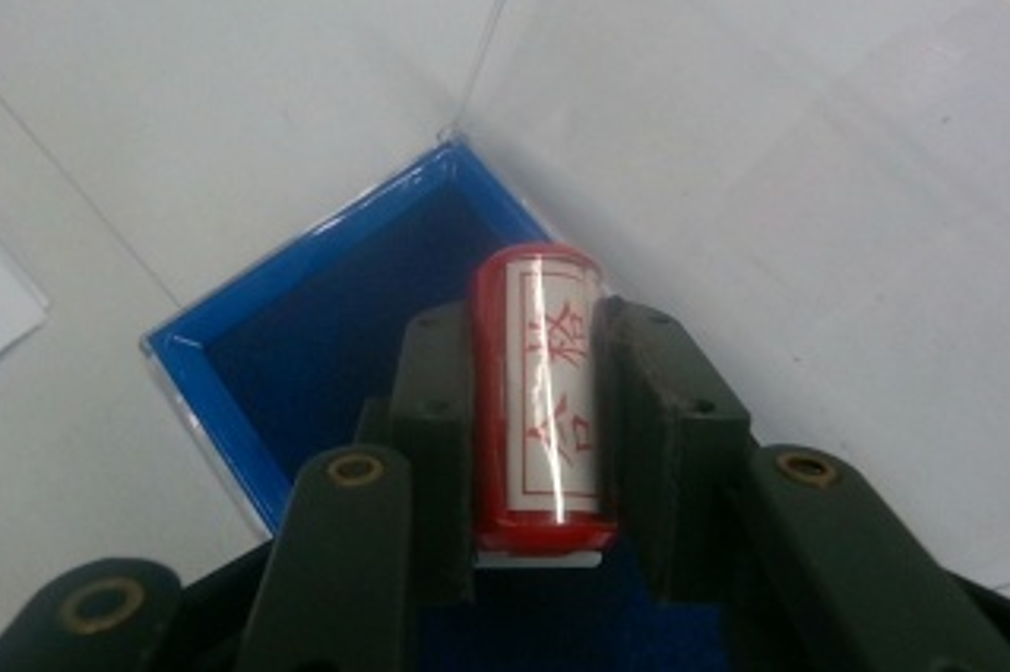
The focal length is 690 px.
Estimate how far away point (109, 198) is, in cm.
17.5
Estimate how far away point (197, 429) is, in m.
0.153
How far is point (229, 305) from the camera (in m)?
0.146
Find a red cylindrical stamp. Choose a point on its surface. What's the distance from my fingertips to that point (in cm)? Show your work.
Where the fingertips would meet: pixel (531, 362), depth ≈ 11.2 cm
Red cylindrical stamp: pixel (546, 518), depth ≈ 8.4 cm
Forward = object depth - fingertip depth = 8.4 - 11.2 = -2.8 cm
Right of the fingertips ≈ 0.0 cm
Down from the fingertips ≈ 1.7 cm
Distance = √(forward² + right² + down²) = √((-2.8)² + 0.0² + 1.7²) = 3.3 cm
